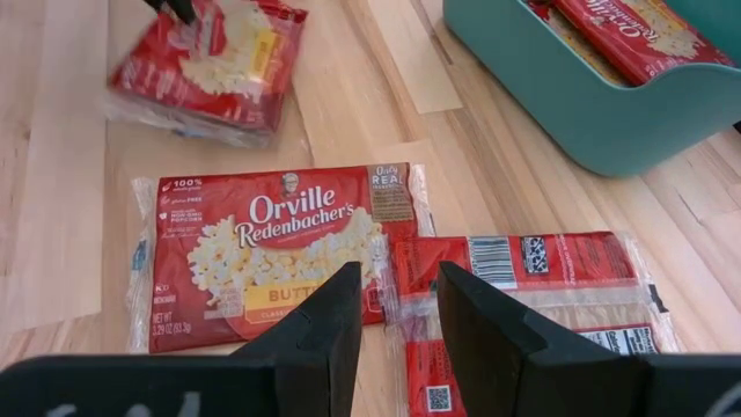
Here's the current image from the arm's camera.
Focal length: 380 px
> With y measured upward from the image's bottom edge, which of the barcode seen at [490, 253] or the packet seen at [199, 82] comes first when sorting by y ascending?
the barcode
> Suppose the barcode is to be moved into the packet seen at [199, 82]'s column of the photo. Is the needed shift toward the left?
yes
> Explaining to a person looking back at the camera: is the barcode on their left or right relative to the packet seen at [199, 82]?
left
> To slide the popcorn bag seen at [250, 236] toward the centre of the photo, which side of it should you push on, left or right?
left
> If the wrist turned the camera toward the popcorn bag seen at [250, 236], would it be turning right or left?
left
